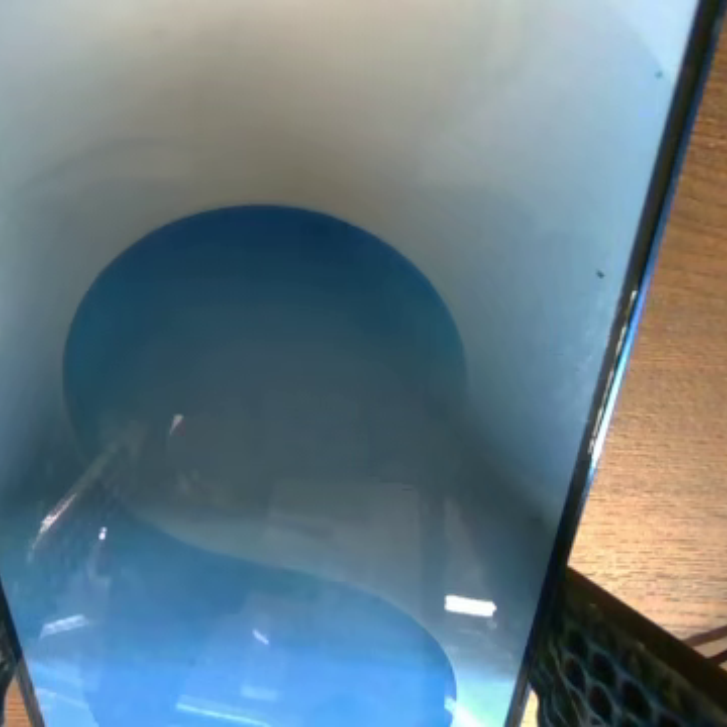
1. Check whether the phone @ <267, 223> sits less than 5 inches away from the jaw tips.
Yes.
